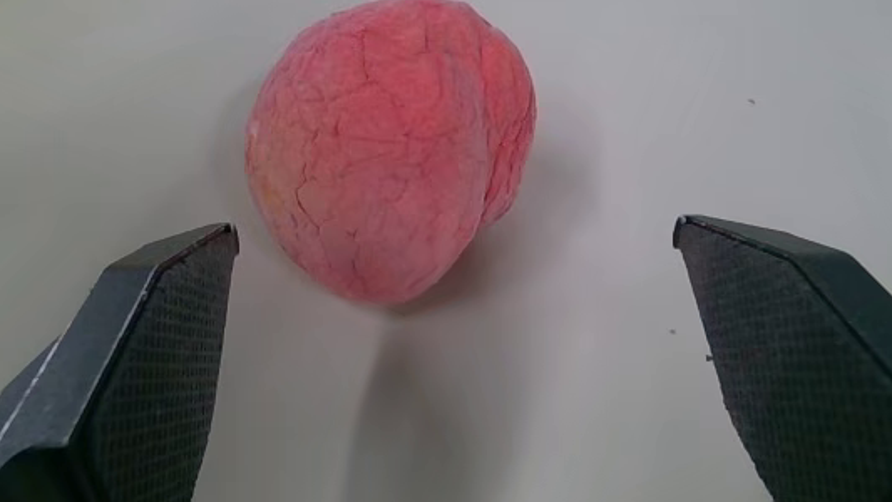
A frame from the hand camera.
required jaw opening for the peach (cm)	6.5
